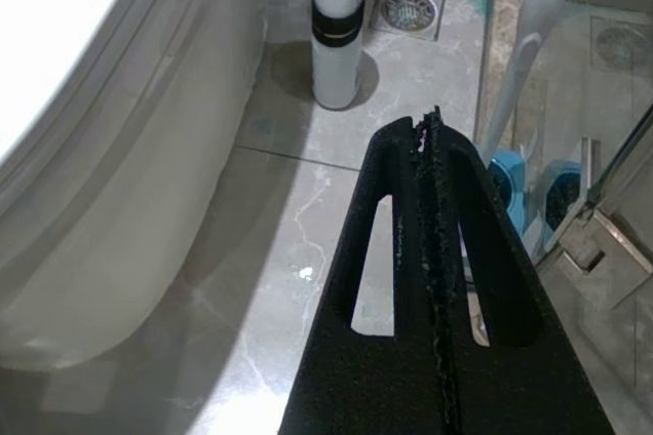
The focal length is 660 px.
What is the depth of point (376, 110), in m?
0.866
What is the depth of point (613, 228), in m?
0.434
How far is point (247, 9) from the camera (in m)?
0.874
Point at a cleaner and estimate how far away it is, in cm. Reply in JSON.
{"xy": [338, 12], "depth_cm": 72.5}
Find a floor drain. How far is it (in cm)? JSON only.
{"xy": [408, 8], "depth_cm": 94.9}
